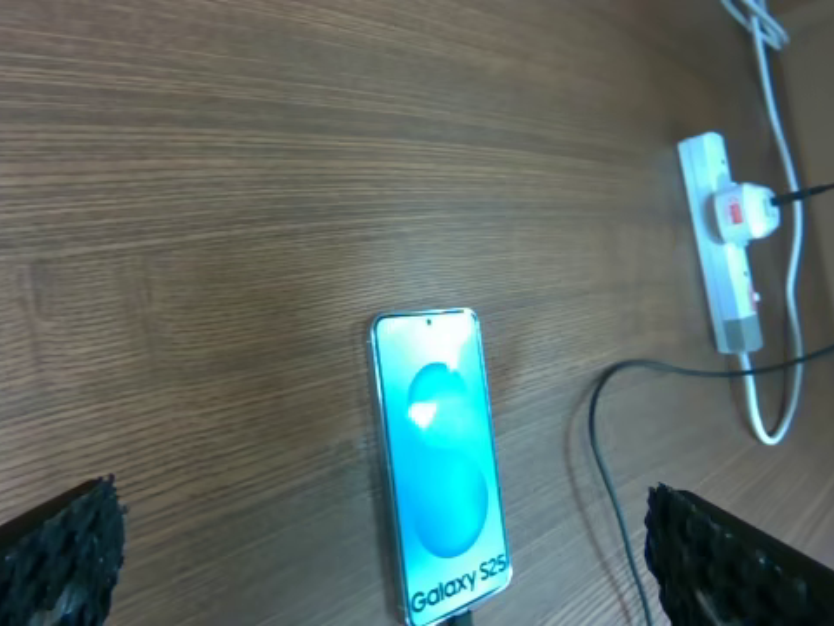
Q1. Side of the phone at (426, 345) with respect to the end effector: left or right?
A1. Measured against the claw, the phone at (426, 345) lies right.

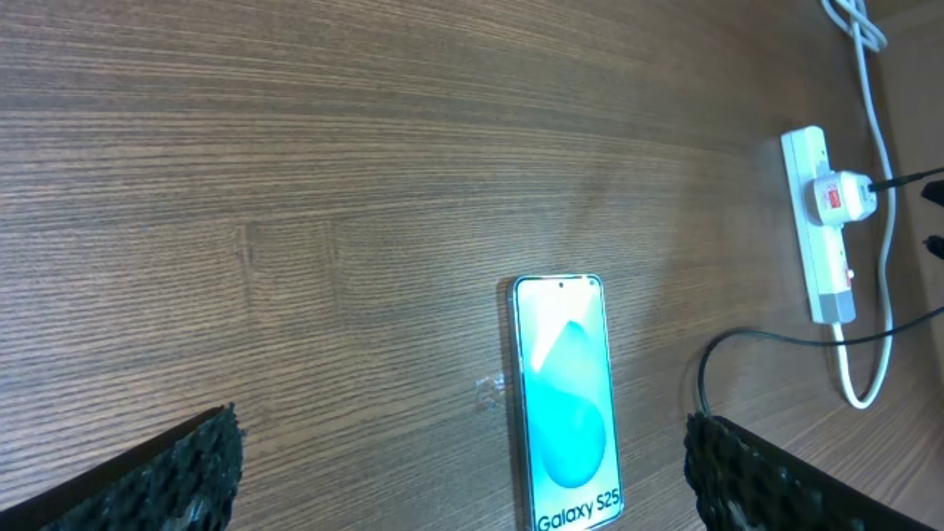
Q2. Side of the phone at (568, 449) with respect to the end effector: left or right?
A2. Measured against the claw, the phone at (568, 449) lies right.

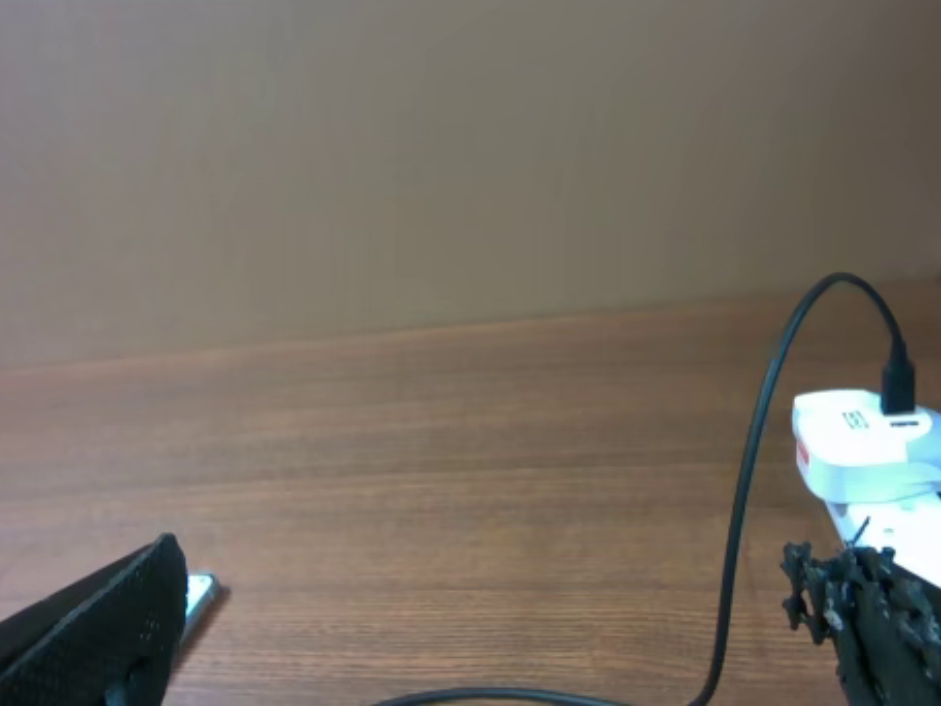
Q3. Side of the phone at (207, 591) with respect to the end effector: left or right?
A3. Measured against the claw, the phone at (207, 591) lies left.

